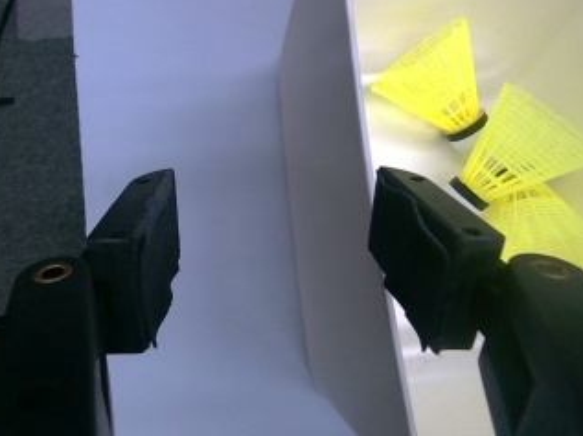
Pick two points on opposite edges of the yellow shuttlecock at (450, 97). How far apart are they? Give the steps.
Actual span ≈ 6.4 cm
Edge pixels: (415, 49), (475, 131)
Span in pixels = √((475 − 415)² + (131 − 49)²) = 102 px
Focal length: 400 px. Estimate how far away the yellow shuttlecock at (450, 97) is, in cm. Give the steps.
Distance from the camera = focal length × actual span / span in pixels = 400 × 6.4 / 102 = 25.1 cm
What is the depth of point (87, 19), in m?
0.274
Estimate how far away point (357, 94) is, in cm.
11.9
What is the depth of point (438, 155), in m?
0.275
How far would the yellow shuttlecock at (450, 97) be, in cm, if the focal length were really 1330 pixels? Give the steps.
Distance from the camera = focal length × actual span / span in pixels = 1330 × 6.4 / 102 = 83.5 cm
